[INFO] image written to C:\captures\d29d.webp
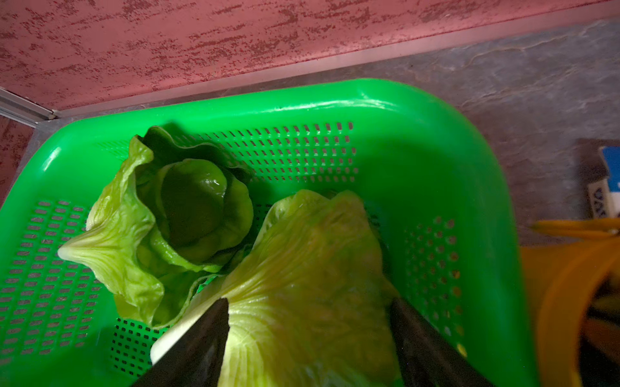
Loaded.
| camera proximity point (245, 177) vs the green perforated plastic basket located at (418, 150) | the green perforated plastic basket located at (418, 150) |
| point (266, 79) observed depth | 30cm |
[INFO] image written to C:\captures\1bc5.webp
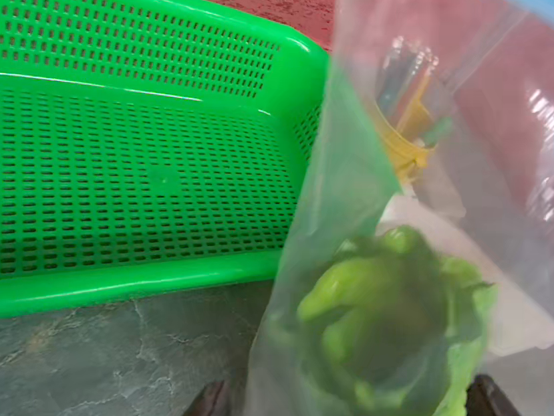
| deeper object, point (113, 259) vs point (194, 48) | point (194, 48) |
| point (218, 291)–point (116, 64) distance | 22cm |
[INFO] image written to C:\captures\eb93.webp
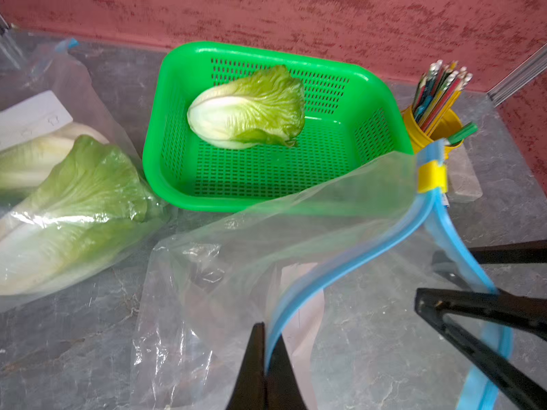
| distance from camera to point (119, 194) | 24cm |
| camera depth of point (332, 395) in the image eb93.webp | 30cm |
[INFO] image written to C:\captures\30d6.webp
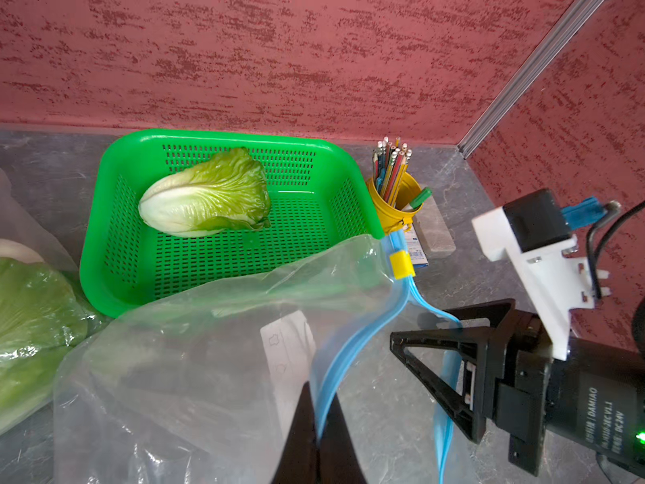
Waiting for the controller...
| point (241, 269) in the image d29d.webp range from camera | 13cm |
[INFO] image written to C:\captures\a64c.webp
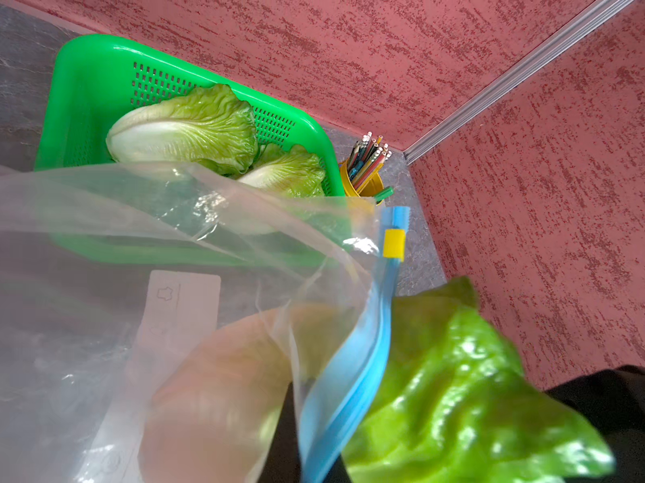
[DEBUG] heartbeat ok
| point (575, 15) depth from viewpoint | 62cm |
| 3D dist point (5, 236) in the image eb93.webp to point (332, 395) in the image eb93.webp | 39cm |
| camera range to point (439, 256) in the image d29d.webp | 11cm |
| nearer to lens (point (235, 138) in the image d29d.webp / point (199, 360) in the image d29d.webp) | point (199, 360) in the image d29d.webp |
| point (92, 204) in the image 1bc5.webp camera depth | 38cm |
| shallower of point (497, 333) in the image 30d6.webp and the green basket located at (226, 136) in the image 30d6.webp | point (497, 333) in the image 30d6.webp |
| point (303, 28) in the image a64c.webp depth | 49cm |
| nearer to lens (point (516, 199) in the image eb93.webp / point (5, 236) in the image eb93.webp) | point (5, 236) in the image eb93.webp |
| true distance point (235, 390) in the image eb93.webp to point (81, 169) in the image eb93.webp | 27cm |
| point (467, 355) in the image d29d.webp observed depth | 9cm |
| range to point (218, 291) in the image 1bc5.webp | 40cm |
